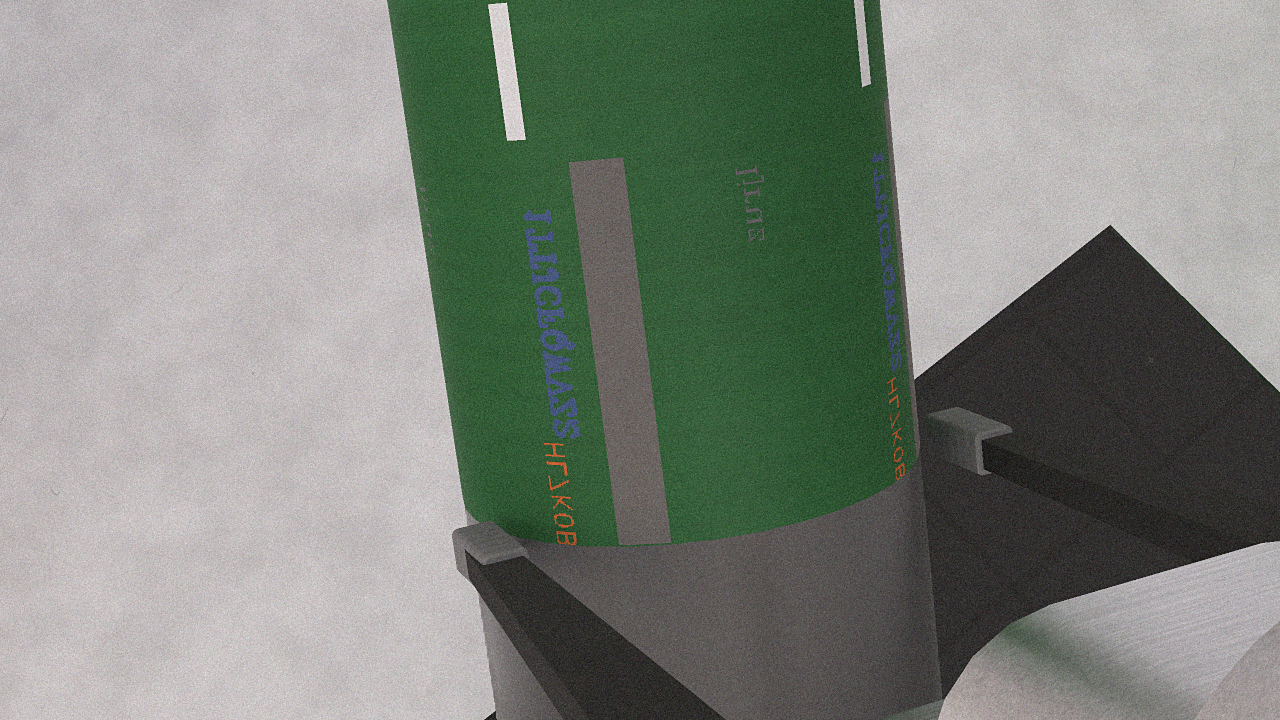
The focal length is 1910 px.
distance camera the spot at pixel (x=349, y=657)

about 1.235 m

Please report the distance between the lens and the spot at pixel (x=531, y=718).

about 0.351 m

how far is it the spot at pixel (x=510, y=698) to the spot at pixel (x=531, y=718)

about 0.008 m

